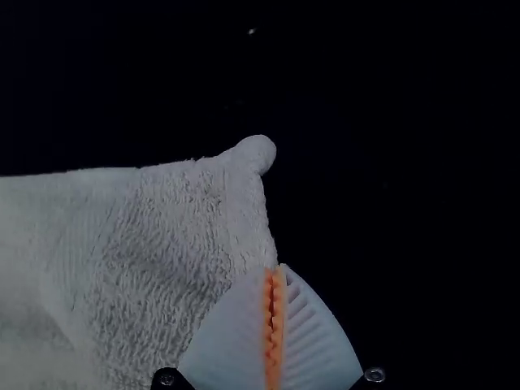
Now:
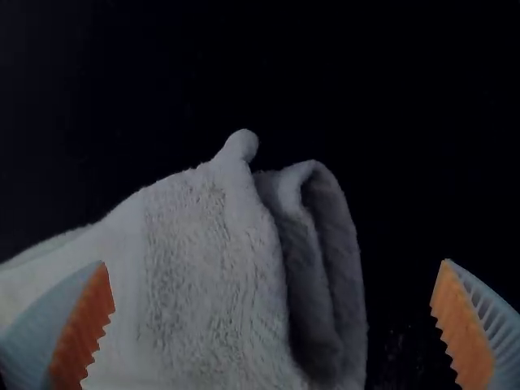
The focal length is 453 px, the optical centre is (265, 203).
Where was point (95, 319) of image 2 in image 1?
on the gripper
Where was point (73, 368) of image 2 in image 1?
on the gripper
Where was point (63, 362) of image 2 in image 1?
on the gripper
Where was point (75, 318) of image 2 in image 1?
on the gripper
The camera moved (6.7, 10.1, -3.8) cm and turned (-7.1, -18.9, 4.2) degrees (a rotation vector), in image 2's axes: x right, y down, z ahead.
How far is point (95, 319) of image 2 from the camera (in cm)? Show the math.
Same point in image 1: it moves with the camera, so can't triangulate
Estimated depth ≈ 11.8 cm
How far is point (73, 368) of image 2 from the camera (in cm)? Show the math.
Same point in image 1: it moves with the camera, so can't triangulate
Estimated depth ≈ 10.0 cm
